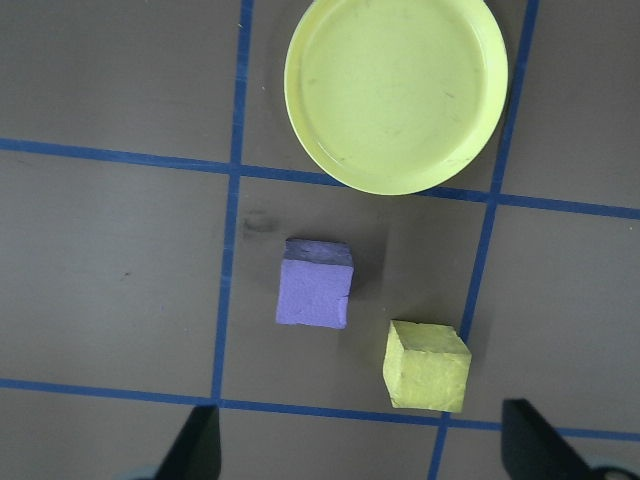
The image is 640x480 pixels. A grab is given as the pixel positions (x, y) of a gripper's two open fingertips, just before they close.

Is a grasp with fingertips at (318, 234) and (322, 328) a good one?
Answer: Yes

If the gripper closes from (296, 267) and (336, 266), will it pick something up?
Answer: No

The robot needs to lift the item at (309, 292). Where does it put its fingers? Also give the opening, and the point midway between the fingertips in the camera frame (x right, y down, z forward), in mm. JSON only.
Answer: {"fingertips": [[269, 277], [358, 285]], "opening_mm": 80, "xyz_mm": [-9, 38, 415]}

